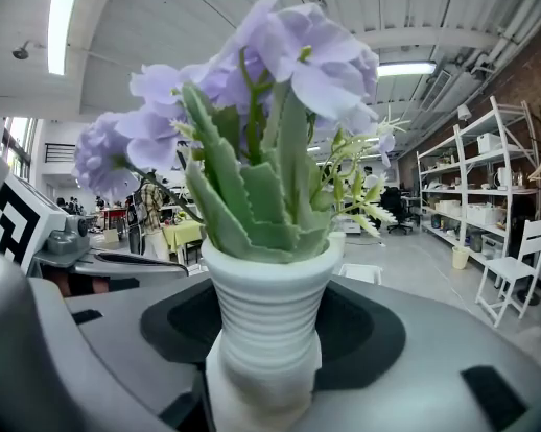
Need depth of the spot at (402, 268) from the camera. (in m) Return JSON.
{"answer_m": 1.76}
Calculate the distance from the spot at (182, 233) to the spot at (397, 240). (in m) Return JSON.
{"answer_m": 3.79}
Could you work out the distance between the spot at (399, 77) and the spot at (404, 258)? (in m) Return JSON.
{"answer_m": 2.87}
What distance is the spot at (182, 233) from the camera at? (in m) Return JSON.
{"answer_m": 1.85}
